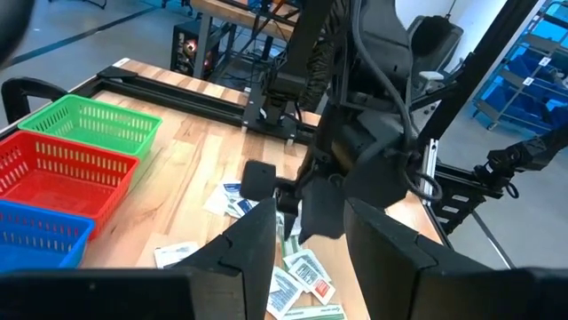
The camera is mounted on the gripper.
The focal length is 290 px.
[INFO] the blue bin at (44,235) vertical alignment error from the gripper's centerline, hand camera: down: 5 in
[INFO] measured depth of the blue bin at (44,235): 12 in
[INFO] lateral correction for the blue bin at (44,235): left
